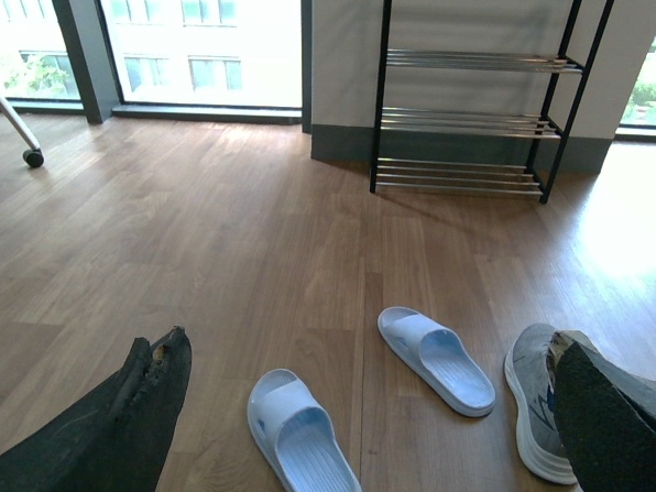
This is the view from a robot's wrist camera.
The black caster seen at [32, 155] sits 143.9 cm from the camera.
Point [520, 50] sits 123.9 cm from the camera.
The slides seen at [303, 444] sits 57.8 cm from the camera.
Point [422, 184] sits 131.2 cm from the camera.
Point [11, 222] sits 111.6 cm from the camera.
